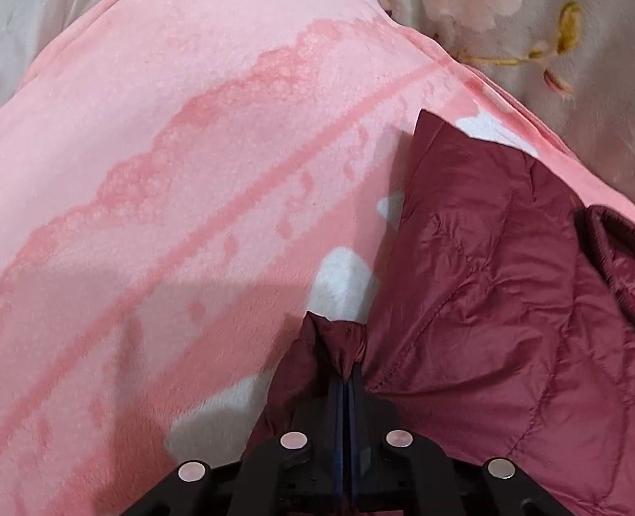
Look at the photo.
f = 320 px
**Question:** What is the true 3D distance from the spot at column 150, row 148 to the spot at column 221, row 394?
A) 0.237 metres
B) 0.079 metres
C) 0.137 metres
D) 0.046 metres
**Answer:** C)

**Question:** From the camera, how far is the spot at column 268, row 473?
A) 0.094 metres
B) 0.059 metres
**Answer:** B)

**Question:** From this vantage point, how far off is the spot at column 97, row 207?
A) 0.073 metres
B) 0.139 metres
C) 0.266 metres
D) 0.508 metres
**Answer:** B)

